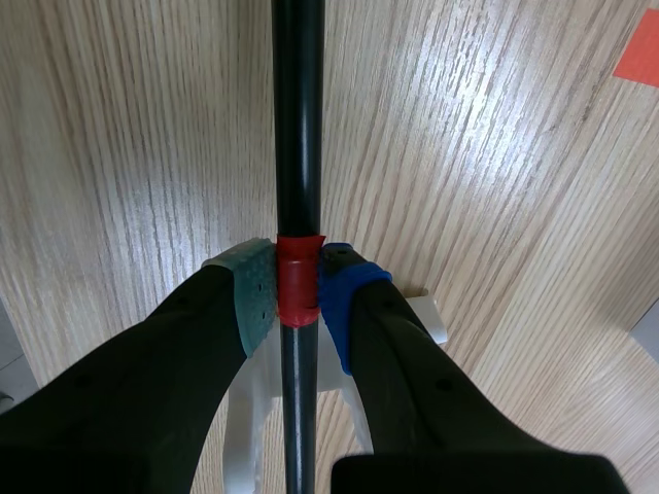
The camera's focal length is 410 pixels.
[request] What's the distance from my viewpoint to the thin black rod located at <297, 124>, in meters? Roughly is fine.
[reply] 0.09
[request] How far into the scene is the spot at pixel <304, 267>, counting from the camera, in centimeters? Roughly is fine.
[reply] 10
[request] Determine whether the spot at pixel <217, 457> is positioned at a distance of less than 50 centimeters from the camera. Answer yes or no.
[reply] yes
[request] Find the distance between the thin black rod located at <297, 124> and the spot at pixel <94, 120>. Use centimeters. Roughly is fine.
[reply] 7
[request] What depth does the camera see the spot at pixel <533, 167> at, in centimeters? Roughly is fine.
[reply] 14
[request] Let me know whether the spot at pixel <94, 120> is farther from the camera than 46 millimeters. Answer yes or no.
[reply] yes
